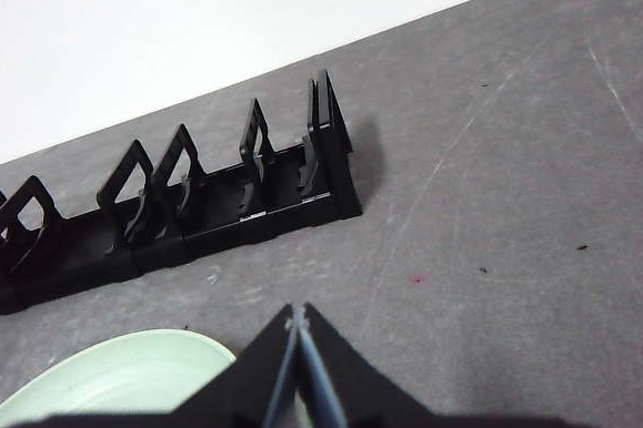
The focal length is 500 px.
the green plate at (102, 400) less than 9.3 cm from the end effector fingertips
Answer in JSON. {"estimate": false}
